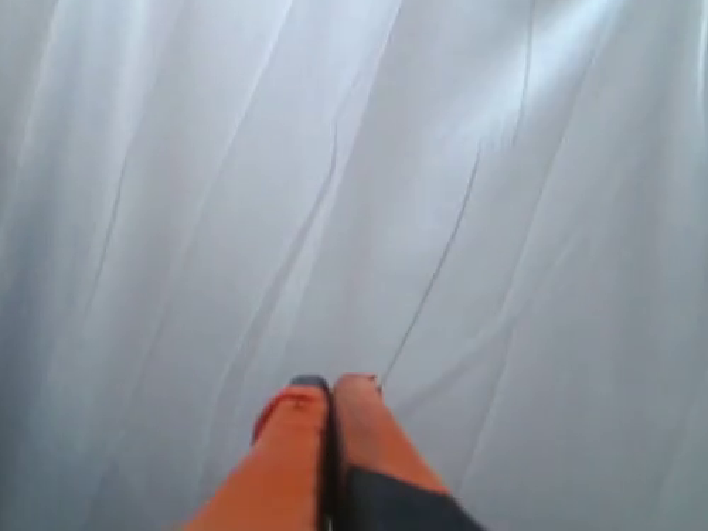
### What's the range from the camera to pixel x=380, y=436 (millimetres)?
Somewhere near 94 millimetres.

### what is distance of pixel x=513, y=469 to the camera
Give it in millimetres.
831 millimetres from the camera.

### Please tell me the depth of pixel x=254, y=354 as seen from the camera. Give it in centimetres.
Estimated at 81.6 centimetres.

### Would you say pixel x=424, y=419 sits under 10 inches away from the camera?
no

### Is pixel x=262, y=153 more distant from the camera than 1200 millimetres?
no

